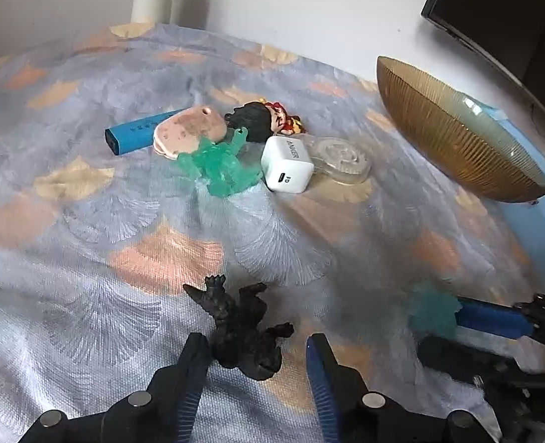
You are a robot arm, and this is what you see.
point 97,230 camera depth: 14 cm
Distance (point 218,197, point 282,369): 11 cm
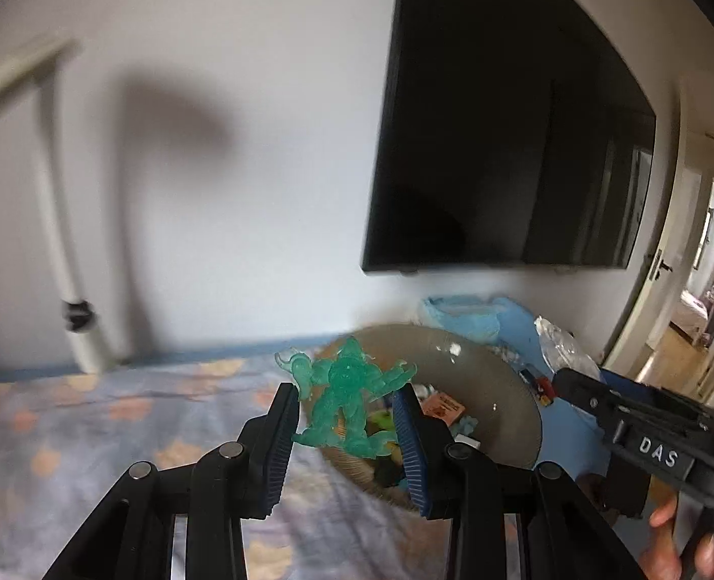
point 153,406 camera depth: 29 cm
Distance (point 179,132, point 275,440): 34 cm
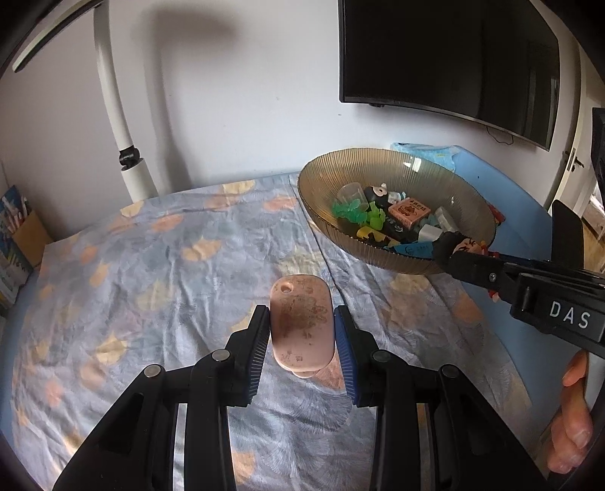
point 465,197 camera depth: 27 cm
Distance (point 465,197, point 381,74): 22 cm
